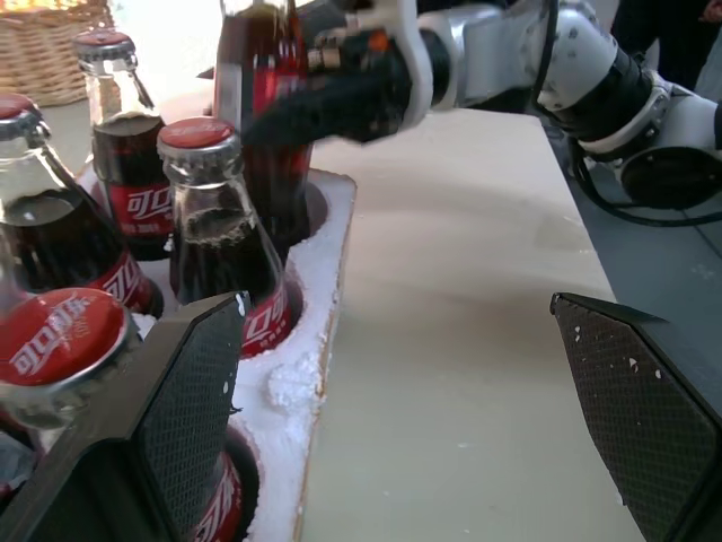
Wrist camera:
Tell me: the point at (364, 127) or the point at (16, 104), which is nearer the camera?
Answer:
point at (16, 104)
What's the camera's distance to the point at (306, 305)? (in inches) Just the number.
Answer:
8.4
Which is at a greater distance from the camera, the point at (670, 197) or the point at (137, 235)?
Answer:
point at (670, 197)
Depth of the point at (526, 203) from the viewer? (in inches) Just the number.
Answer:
18.3
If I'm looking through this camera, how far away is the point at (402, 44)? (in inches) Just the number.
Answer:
8.7
